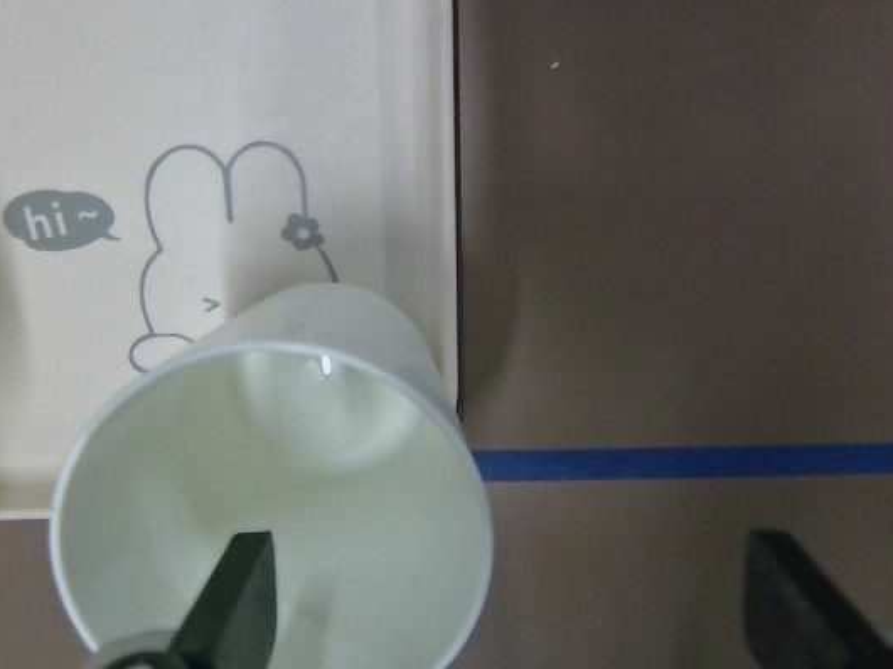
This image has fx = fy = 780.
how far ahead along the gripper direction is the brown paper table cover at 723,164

Something like 5.9 centimeters.

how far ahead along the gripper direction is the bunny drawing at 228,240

Something like 5.4 centimeters.

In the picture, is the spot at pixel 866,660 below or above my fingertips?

In the picture, the spot at pixel 866,660 is below the fingertips.

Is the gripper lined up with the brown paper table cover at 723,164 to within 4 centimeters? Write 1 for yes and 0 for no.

0

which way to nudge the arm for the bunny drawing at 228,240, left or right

Easy: left.

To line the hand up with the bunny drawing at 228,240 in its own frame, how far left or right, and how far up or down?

It's 7.4 centimeters to the left and 5.9 centimeters up in the gripper's frame.

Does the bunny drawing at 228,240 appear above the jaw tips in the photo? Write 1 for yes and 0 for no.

1.

